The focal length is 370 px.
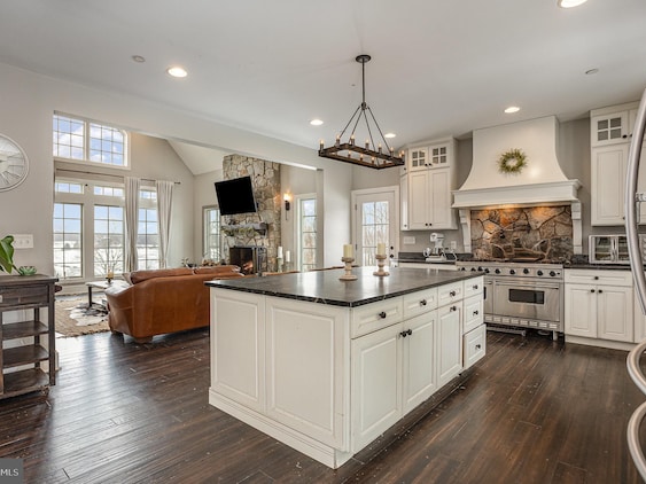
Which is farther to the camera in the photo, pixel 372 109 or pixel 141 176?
pixel 141 176

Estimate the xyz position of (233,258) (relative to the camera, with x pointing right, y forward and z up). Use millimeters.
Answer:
(-2144, 8759, -396)

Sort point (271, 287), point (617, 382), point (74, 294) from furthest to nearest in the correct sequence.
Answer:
point (74, 294)
point (617, 382)
point (271, 287)

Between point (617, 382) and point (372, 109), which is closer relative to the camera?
point (617, 382)

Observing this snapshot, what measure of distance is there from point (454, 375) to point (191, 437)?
6.83 ft

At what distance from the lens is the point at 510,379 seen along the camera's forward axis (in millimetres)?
3292

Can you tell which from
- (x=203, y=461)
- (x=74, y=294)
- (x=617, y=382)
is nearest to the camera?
(x=203, y=461)

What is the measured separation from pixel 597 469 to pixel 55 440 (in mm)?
3080

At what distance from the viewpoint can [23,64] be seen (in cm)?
323

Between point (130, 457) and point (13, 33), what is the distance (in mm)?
3158

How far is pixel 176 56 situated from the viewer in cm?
313

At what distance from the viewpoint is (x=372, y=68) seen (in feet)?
11.2

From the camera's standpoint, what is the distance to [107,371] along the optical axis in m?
3.38

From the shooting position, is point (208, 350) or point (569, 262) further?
point (569, 262)

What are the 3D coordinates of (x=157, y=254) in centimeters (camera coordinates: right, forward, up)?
(-428, 942, -31)

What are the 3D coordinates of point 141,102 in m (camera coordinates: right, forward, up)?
(-2.03, 4.08, 1.56)

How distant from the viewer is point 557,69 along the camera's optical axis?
349cm

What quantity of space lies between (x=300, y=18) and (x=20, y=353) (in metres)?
3.38

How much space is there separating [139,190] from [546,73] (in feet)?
28.3

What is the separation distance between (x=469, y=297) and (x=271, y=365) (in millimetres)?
1981

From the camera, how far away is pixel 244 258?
8581mm

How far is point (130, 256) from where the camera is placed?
880 centimetres

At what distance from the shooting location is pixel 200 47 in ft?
9.80
